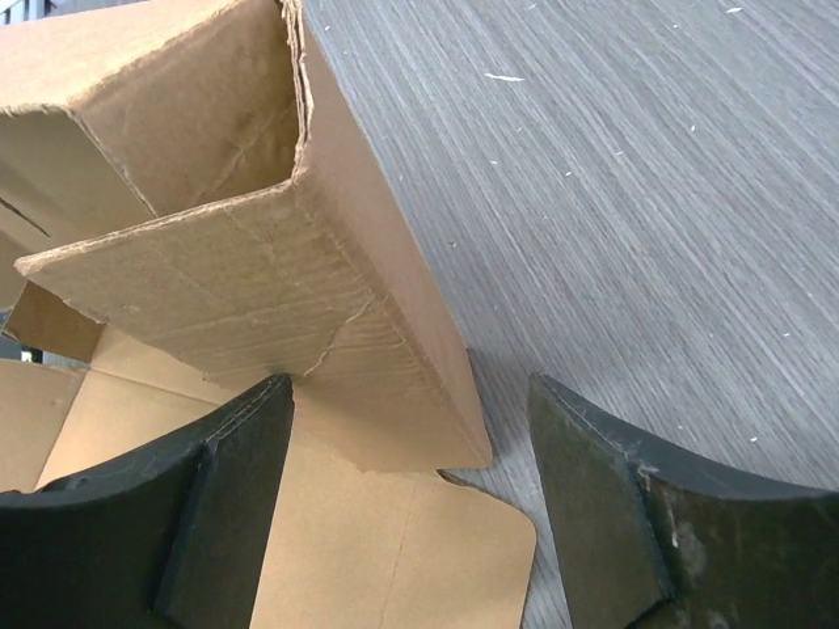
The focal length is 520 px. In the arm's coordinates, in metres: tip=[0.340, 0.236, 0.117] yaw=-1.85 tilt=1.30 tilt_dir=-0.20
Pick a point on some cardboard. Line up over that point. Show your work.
Cardboard: at (298, 275)
Going straight down, the gripper lands at: (404, 382)
Gap right in the picture ≈ -0.002 m
Gap up in the picture ≈ 0.005 m
Picture right, in the arm's axes = (cos(yaw), sin(yaw)) = (cos(-1.85), sin(-1.85)) = (-0.276, -0.961)
Picture up, in the arm's axes = (-sin(yaw), cos(yaw)) = (0.961, -0.276)
Move = gap right × picture right + gap up × picture up = -0.002 × (-0.276, -0.961) + 0.005 × (0.961, -0.276) = (0.005, 0.001) m
Goal = tip + move = (0.340, 0.236) + (0.005, 0.001) = (0.345, 0.237) m
Length of the move = √(0.005² + 0.001²) = 0.005 m
Lined up before the move (within 0.02 m)? 0.005 < 0.02, so yes
